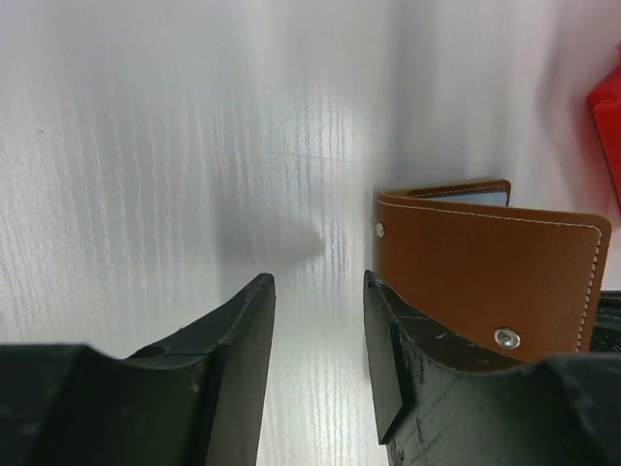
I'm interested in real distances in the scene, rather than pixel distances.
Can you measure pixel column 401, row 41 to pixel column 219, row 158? Roughly 3.4 inches
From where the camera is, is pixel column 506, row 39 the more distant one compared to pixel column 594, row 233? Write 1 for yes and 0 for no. 1
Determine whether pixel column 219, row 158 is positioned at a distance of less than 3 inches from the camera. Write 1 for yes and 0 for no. 0
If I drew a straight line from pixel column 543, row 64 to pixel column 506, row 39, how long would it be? Roughly 1.1 inches
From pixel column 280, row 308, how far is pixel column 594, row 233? Roughly 4.7 inches
